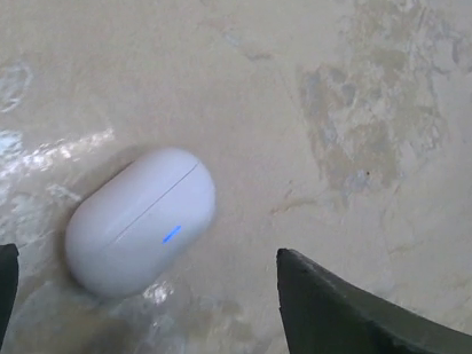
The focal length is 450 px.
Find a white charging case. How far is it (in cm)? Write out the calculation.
Position in the image: (125, 234)
Edge pixels: (78, 281), (200, 161)
Size in the image = √((200 - 78)² + (281 - 161)²) = 171 px
Actual size ≈ 6.5 cm
Distance = focal length · actual size / size in the image = 450 · 6.5 / 171 = 17.1 cm
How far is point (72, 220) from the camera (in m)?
0.16
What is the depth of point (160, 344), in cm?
18.5
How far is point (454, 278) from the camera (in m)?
0.30
